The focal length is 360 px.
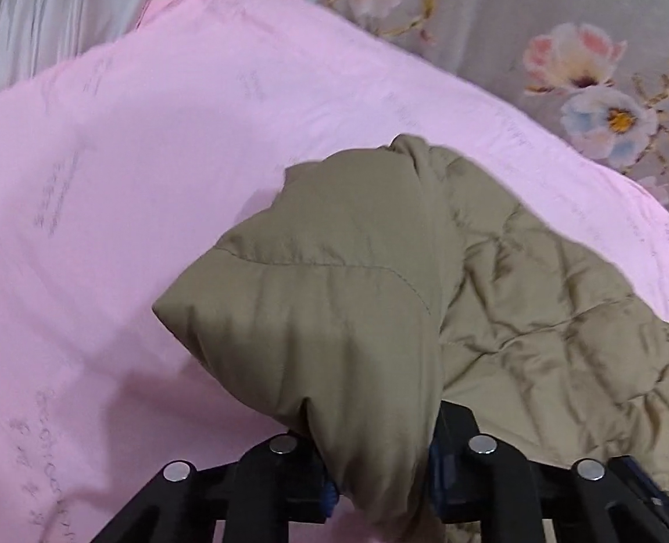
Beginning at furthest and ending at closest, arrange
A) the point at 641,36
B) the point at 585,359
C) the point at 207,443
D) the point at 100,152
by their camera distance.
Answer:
the point at 641,36
the point at 100,152
the point at 585,359
the point at 207,443

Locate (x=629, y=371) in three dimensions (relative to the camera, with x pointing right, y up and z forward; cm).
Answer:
(20.2, -7.0, 18.0)

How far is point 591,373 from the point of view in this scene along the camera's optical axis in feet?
0.584

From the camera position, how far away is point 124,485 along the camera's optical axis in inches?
4.89

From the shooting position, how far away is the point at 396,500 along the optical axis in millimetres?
79

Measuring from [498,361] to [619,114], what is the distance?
0.700m

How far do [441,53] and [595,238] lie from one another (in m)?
0.465

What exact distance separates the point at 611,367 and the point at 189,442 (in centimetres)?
25.6

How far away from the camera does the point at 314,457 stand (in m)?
0.077

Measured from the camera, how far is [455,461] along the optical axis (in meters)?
0.070

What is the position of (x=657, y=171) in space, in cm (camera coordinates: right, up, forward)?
(71.1, 23.9, 54.0)

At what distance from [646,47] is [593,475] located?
0.759 meters

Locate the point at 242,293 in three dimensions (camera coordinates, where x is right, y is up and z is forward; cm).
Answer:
(-2.2, -0.5, 8.6)

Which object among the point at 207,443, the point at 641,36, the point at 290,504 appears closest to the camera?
the point at 290,504

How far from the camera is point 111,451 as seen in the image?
132 mm

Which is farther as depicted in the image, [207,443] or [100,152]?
[100,152]

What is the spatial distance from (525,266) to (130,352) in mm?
248

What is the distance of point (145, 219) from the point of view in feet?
0.741

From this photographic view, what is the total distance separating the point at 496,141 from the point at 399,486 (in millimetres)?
552

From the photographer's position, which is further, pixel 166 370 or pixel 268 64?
pixel 268 64

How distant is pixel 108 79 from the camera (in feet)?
1.082

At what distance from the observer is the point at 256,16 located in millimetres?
462

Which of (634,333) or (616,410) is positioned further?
(634,333)
